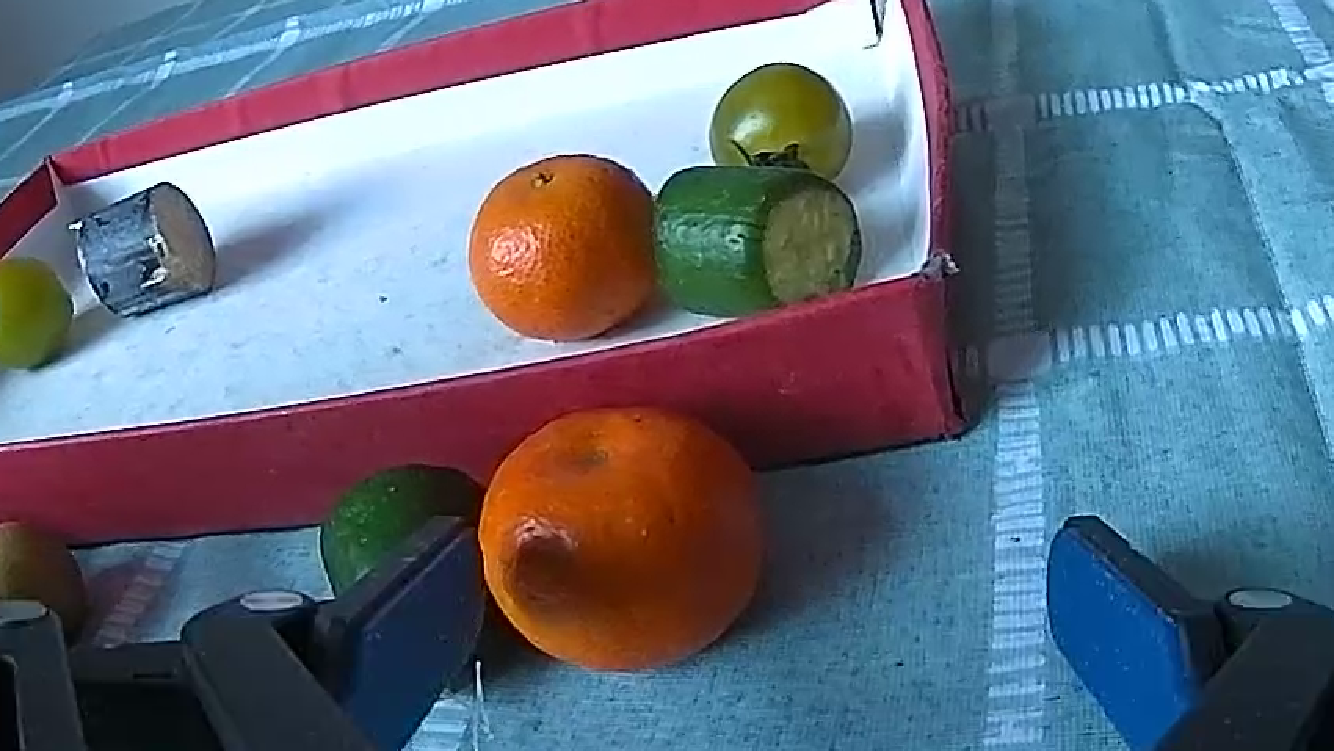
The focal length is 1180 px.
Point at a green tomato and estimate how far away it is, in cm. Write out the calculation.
Pixel: (775, 115)
Opposite edges: (716, 107), (850, 127)
Size in pixels = √((850 - 716)² + (127 - 107)²) = 135 px
Real size ≈ 3.2 cm
Distance = focal length · real size / size in pixels = 1180 · 3.2 / 135 = 28.0 cm
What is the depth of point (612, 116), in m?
0.347
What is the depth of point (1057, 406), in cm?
20.2
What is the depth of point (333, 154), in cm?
36.9
